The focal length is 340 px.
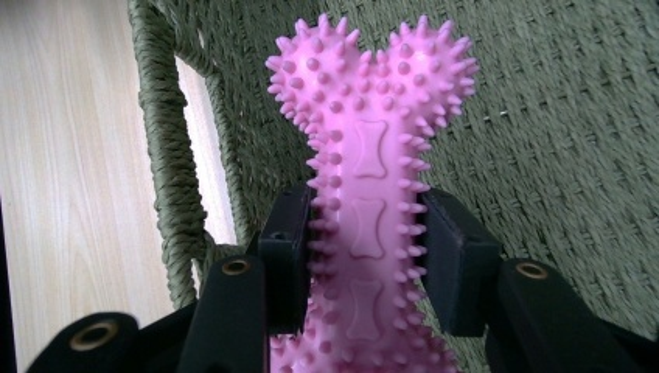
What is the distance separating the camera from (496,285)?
2.56 inches

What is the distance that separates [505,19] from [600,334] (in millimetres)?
205

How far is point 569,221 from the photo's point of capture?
6.99 inches

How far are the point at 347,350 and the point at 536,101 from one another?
18.3cm

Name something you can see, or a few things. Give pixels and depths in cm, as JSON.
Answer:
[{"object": "toy", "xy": [367, 156], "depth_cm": 7.4}, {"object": "basket", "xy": [560, 156], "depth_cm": 18.3}]

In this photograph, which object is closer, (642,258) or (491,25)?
(642,258)

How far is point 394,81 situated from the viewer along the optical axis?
74mm

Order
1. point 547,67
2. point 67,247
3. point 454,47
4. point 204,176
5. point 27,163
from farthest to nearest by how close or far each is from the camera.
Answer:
point 27,163, point 67,247, point 204,176, point 547,67, point 454,47

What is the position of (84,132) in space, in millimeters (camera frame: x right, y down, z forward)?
(-197, -43, 270)

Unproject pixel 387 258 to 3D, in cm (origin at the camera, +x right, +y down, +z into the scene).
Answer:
(1.3, 1.6, 7.3)

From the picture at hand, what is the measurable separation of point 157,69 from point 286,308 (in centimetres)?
9.2

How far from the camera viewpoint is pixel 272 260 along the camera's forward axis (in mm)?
67

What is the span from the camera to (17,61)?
0.984 feet

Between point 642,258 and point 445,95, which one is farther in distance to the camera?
point 642,258

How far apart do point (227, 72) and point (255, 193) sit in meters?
0.066

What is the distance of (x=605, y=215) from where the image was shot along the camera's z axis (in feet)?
0.572

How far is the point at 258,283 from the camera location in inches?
2.39

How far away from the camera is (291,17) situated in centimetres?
23.1
